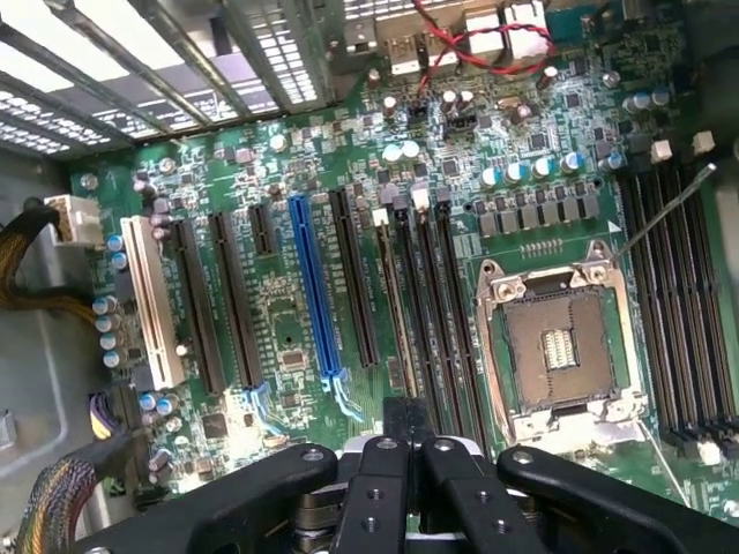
Question: Estimate the distance from the camera to point (699, 261).
Answer: Around 22.4 cm

Question: the depth at point (149, 349)?
Answer: Around 21.9 cm

Question: How much distance separates the camera from point (180, 387)?
Answer: Around 23.5 cm

Question: Point (462, 211) or point (284, 483), farther from camera?
Answer: Point (462, 211)

Question: Give me the depth of point (467, 80).
Answer: Around 22.6 cm

Question: Give me the range from the camera to point (137, 523).
Answer: Around 7.7 cm

